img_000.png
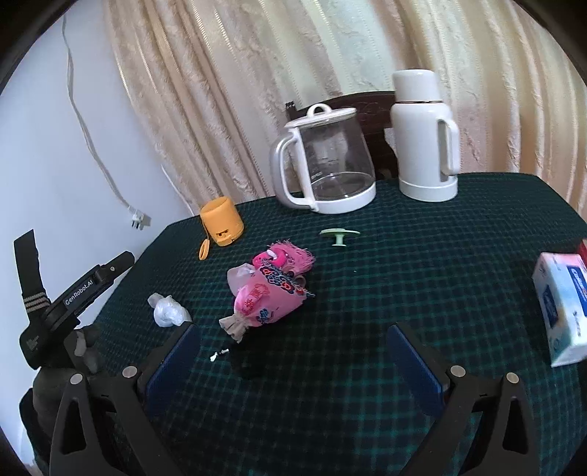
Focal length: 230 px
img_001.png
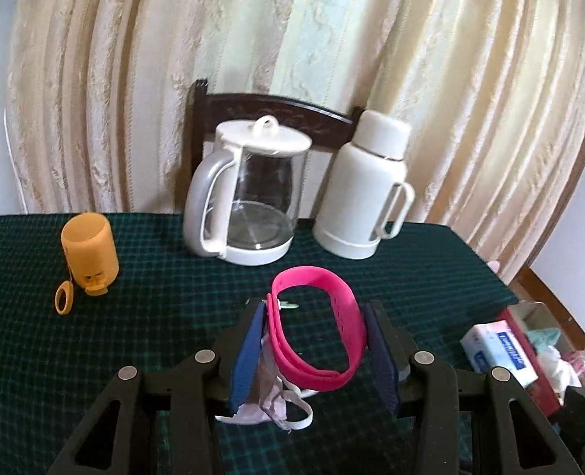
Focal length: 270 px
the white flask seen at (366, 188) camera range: 397 millimetres
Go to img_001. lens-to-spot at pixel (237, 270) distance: 379 millimetres
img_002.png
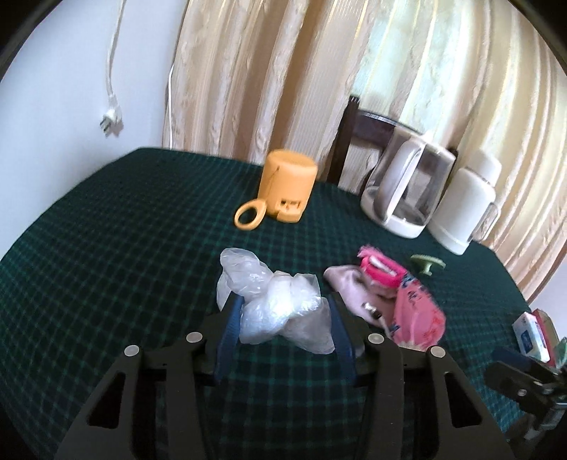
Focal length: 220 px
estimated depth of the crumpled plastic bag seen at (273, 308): 102 millimetres
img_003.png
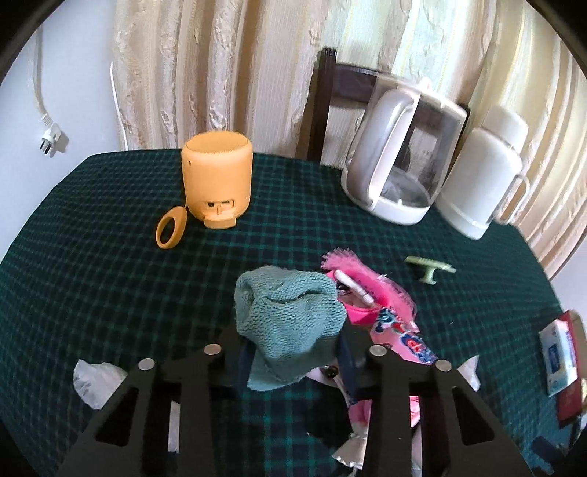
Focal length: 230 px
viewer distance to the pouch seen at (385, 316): 142 millimetres
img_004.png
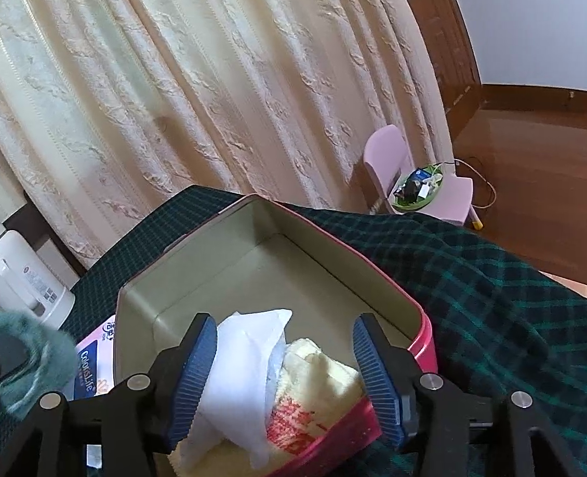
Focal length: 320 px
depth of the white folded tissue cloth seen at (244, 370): 146 millimetres
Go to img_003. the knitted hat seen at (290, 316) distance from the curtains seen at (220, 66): 443 millimetres
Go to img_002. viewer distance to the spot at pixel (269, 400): 123 millimetres
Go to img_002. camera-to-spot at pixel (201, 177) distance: 344 millimetres
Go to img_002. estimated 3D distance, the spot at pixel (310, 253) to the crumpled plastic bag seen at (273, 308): 165 millimetres
